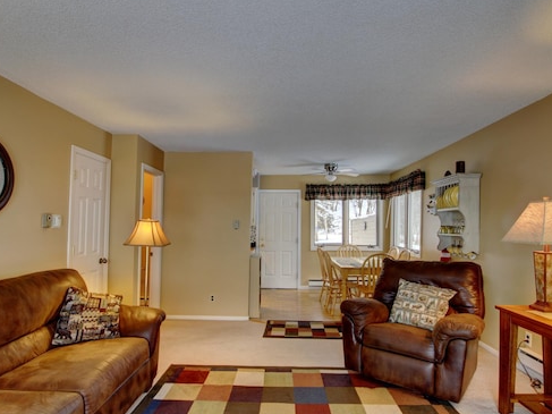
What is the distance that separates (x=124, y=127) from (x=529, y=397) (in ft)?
13.5

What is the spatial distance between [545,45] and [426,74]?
630 mm

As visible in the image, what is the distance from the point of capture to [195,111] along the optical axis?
10.3ft

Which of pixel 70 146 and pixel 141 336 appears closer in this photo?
pixel 141 336

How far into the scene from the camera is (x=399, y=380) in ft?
8.34

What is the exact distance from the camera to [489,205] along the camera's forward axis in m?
3.52

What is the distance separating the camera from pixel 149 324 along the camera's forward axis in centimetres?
257

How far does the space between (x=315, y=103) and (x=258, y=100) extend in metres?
0.47

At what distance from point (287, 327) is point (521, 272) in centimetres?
252

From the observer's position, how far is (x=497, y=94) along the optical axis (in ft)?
8.92

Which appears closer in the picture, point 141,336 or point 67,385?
point 67,385

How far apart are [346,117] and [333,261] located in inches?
103

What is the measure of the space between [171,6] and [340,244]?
5.81 meters

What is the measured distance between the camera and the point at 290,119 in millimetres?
3364

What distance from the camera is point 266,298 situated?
5.96 metres

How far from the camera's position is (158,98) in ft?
9.30

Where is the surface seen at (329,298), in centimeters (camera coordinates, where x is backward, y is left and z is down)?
(-525, -81, 140)

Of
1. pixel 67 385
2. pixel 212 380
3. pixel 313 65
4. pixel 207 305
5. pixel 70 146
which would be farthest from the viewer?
pixel 207 305

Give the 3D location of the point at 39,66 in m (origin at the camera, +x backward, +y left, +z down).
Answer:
(-2.31, 1.55, -0.92)

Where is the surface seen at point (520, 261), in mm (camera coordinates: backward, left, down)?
(-3005, -2124, 475)

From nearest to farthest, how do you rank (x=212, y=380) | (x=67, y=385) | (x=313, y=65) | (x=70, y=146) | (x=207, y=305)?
(x=67, y=385), (x=313, y=65), (x=212, y=380), (x=70, y=146), (x=207, y=305)

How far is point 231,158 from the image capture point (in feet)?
15.5

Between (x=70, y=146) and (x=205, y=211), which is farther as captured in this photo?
(x=205, y=211)
